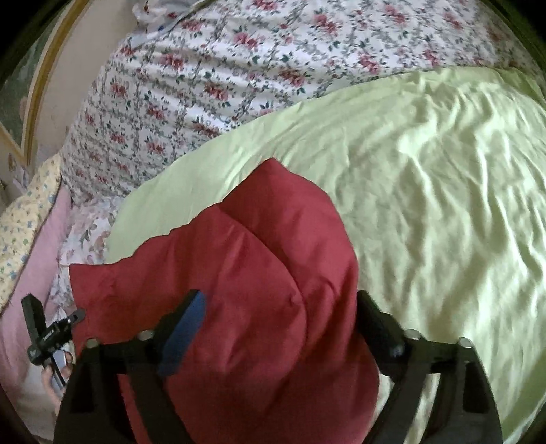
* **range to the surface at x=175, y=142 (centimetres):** 40.7
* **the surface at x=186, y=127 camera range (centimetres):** 37.7
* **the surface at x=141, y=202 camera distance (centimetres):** 46.7
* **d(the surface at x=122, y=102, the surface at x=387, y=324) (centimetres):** 54.9
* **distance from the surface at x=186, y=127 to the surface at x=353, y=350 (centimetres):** 46.8
